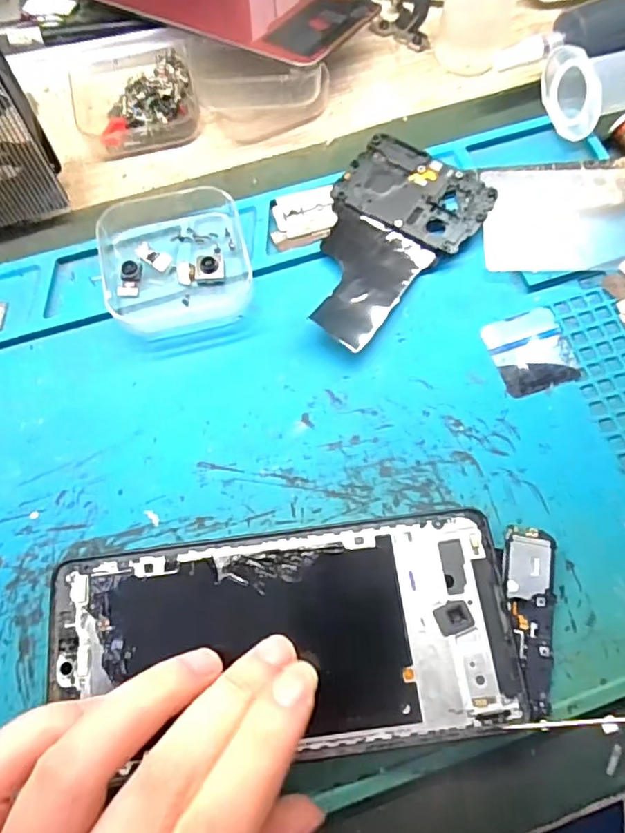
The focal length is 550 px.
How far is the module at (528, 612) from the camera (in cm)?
19.9
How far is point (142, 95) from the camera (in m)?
0.273
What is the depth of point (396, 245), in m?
0.247
